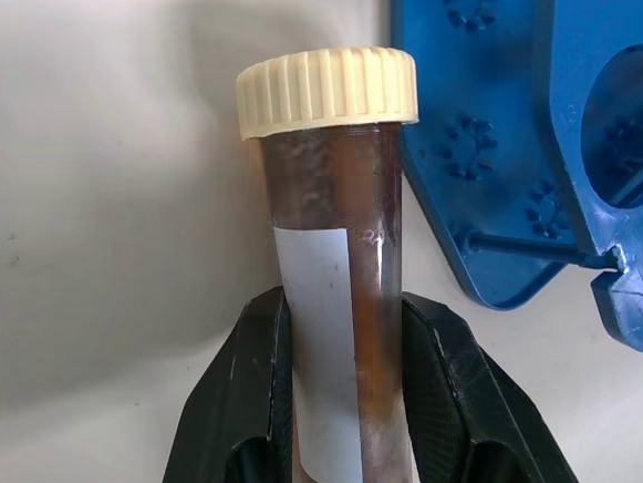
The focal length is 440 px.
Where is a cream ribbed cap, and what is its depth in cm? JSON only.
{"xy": [325, 90], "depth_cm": 7.1}
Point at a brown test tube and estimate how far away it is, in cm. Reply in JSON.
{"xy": [336, 330], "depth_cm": 8.2}
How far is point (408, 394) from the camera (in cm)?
8.8
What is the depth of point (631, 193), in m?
0.09
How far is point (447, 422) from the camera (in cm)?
6.6
